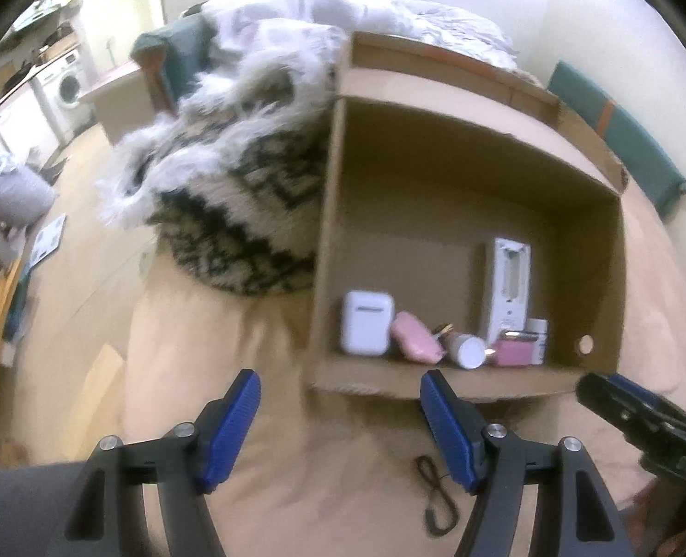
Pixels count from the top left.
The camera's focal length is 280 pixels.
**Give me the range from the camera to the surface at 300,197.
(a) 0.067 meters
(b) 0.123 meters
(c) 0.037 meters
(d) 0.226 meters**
(d)

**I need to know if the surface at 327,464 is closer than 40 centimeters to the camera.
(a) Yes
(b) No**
(a)

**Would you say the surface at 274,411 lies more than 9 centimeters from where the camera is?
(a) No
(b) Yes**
(b)

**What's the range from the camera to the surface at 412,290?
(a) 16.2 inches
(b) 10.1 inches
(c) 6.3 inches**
(b)

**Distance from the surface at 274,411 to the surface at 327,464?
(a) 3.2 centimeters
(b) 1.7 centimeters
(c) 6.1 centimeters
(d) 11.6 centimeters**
(c)

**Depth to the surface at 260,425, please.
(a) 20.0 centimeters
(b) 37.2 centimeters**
(a)

